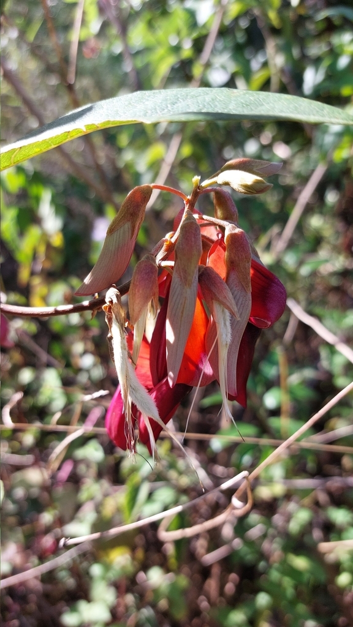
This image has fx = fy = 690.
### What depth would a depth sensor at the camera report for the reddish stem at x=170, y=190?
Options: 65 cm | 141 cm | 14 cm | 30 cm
14 cm

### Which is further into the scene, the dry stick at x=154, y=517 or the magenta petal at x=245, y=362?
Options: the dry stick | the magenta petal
the dry stick

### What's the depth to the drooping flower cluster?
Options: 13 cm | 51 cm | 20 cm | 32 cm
13 cm

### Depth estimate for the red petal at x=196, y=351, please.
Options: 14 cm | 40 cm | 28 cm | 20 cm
14 cm

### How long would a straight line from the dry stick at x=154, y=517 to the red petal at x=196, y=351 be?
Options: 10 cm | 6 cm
6 cm

